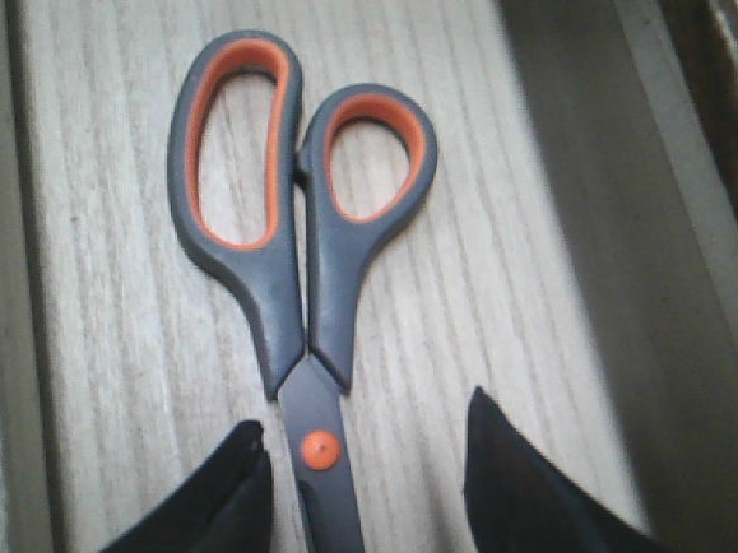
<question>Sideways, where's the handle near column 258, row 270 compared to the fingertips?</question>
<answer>Should be 1.2 inches left.</answer>
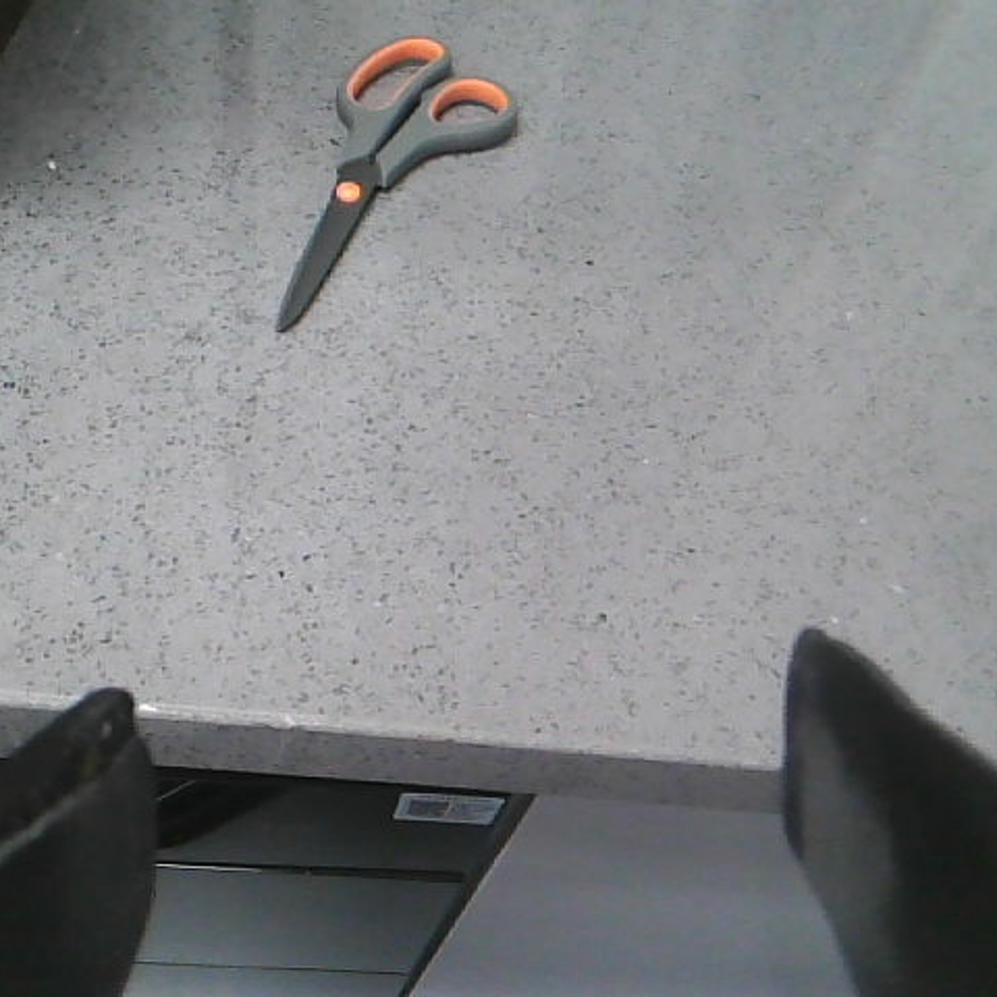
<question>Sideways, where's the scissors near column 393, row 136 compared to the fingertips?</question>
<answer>Should be 1.3 inches left.</answer>
